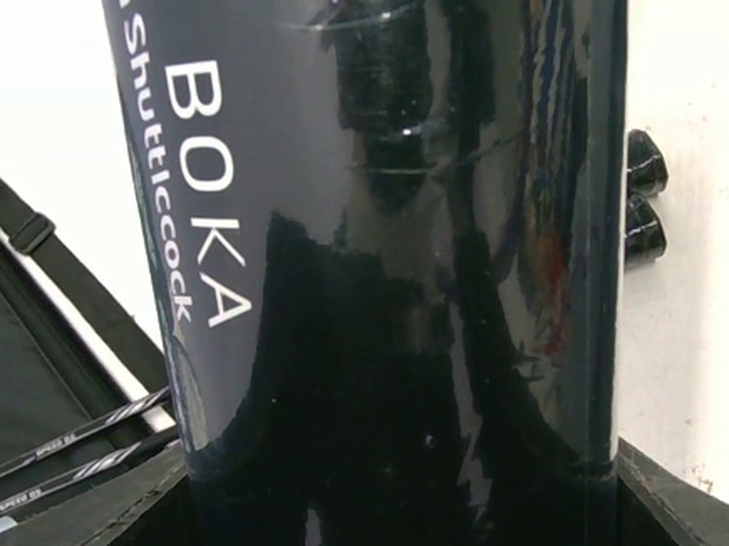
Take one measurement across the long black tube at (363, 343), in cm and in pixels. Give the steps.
Physical span ≈ 5.9 cm
Edges: (166, 343), (612, 343)
Span in pixels = 612 - 166 = 446 px
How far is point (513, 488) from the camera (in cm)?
9.3
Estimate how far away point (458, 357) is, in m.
0.086
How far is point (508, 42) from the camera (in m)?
0.077
